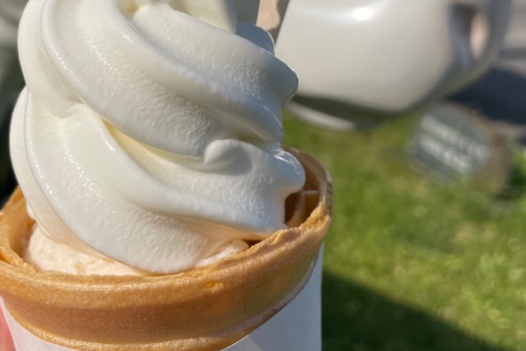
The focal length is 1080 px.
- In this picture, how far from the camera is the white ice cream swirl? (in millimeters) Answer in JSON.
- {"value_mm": 225}
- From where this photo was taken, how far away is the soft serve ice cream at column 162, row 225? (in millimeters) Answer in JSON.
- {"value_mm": 222}
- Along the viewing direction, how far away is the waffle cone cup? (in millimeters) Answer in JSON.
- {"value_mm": 209}
